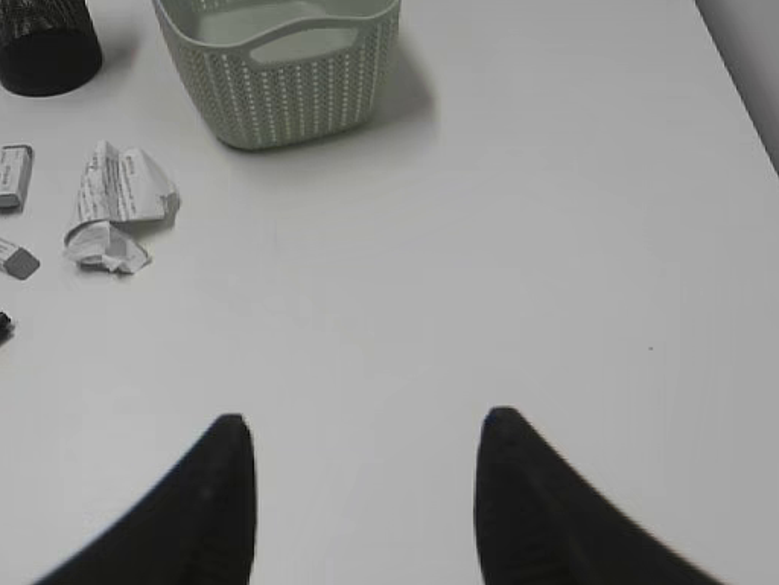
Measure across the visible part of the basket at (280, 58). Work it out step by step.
Real size: about 13.4 cm
Edges: (175, 62), (390, 62)
Size in pixels = 390 - 175 = 215 px
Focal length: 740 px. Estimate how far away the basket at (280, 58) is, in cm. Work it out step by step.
Distance = focal length * real size / size in pixels = 740 * 13.4 / 215 = 46.1 cm
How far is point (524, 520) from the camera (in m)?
0.094
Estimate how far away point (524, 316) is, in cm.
42.0
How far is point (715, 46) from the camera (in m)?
0.578
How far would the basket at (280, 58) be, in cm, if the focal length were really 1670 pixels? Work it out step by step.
Distance = focal length * real size / size in pixels = 1670 * 13.4 / 215 = 104.1 cm
